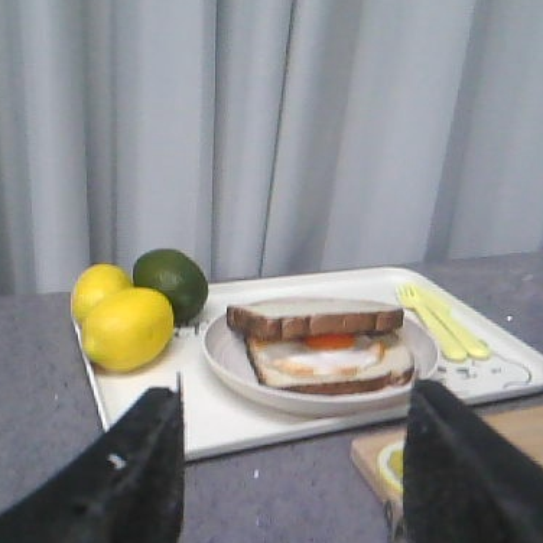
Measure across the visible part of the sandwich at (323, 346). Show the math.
Physical span: about 13.8 cm
Opposite edges: (246, 346), (407, 346)
Span in pixels = 407 - 246 = 161 px
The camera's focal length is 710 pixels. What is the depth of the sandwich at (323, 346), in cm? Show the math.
Distance from the camera = focal length * physical span / span in pixels = 710 * 13.8 / 161 = 60.9 cm
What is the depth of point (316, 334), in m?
0.561
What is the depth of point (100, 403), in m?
0.523
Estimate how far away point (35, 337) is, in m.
0.640
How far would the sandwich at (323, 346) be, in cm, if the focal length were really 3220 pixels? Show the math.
Distance from the camera = focal length * physical span / span in pixels = 3220 * 13.8 / 161 = 276.0 cm
